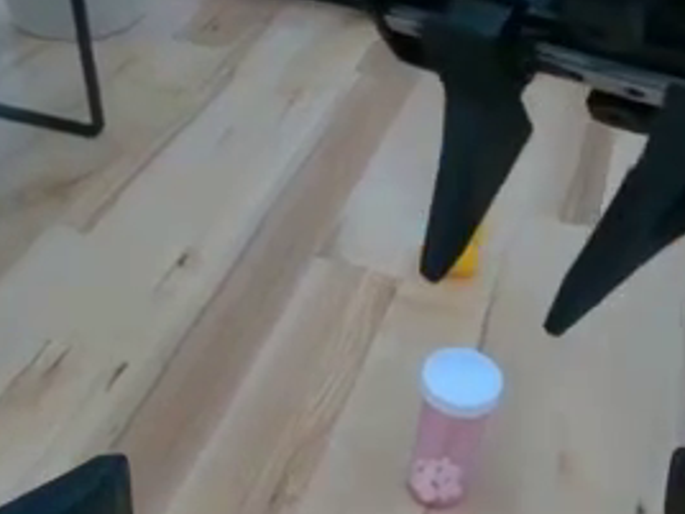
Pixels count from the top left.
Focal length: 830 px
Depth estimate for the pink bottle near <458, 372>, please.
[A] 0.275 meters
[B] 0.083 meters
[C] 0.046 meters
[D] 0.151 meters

[A]

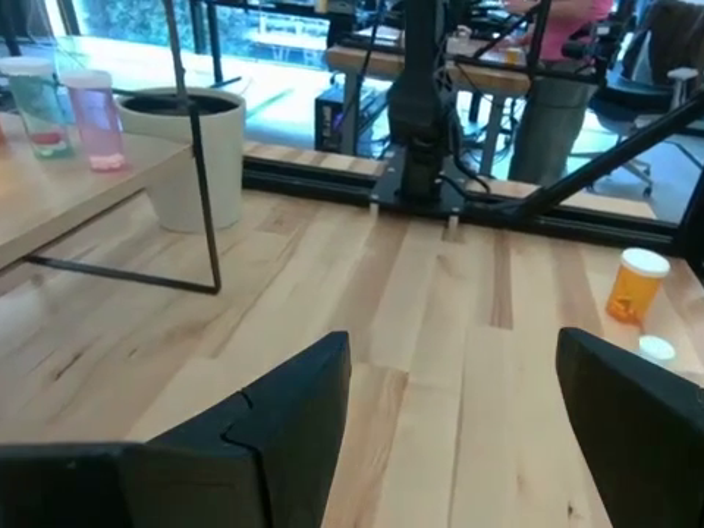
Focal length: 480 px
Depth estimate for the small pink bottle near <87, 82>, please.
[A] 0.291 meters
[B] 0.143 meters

[A]

